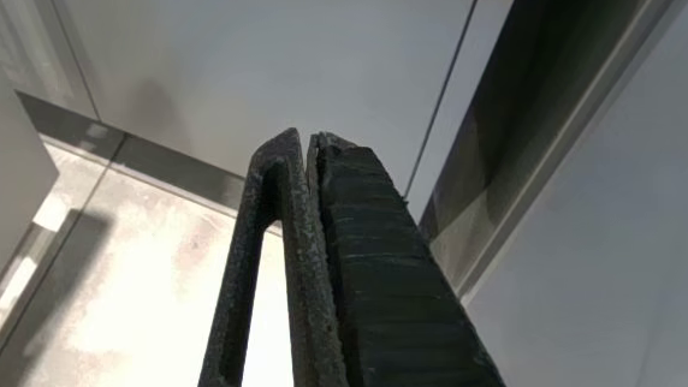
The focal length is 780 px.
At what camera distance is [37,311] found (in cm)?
76.4

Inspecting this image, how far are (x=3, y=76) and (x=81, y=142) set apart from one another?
0.28m

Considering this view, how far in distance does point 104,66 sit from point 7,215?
159 millimetres

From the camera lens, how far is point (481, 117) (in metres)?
0.56

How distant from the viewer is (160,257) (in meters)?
0.81

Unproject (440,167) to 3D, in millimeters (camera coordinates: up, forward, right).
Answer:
(21, 641, 76)

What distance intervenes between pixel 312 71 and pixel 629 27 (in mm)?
271

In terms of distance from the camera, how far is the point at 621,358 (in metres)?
0.59

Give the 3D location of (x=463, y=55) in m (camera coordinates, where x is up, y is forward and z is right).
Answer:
(0.089, 0.511, 0.075)

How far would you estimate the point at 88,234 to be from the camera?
80.6cm

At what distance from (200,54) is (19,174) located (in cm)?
20.4

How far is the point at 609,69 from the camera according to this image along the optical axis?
1.155 feet

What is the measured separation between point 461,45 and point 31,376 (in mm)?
530

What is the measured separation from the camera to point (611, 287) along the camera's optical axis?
50.4cm

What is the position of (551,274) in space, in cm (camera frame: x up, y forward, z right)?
(-5.3, 52.1, 13.2)

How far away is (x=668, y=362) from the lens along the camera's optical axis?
57.1 centimetres

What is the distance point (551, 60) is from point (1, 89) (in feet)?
1.32

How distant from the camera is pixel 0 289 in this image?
2.524ft
